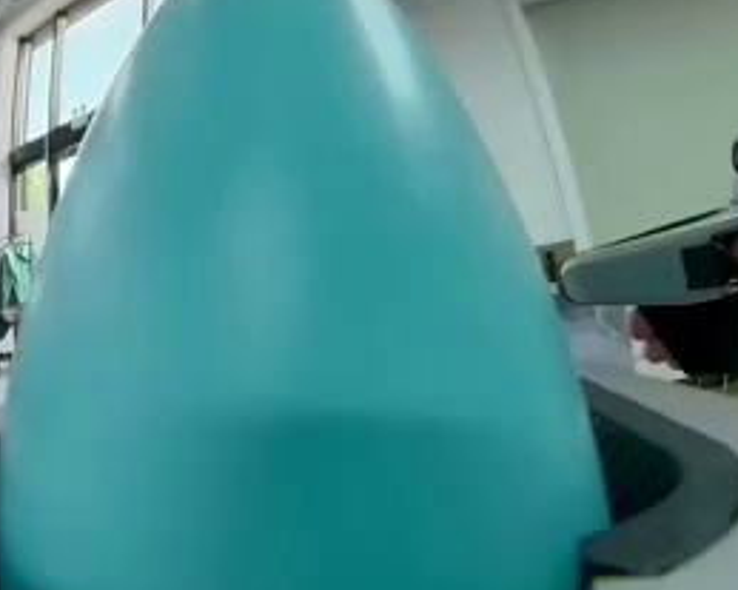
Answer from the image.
Say the depth of the surface at <574, 206>. -> The image puts the surface at <574, 206> at a depth of 2.43 m.
Range to the surface at <596, 163>? -> Relative to the camera, the surface at <596, 163> sits at a depth of 2.40 m.
Depth estimate for the surface at <562, 89>, please. -> The surface at <562, 89> lies at roughly 2.37 m from the camera.
Can you tell how far the surface at <557, 206> is from the camera? -> The surface at <557, 206> has a depth from the camera of 2.46 m.
Distance from camera: which is greater, the surface at <61, 21> or the surface at <588, 55>? -> Between the surface at <588, 55> and the surface at <61, 21>, the one that lies farther from the camera is the surface at <61, 21>.
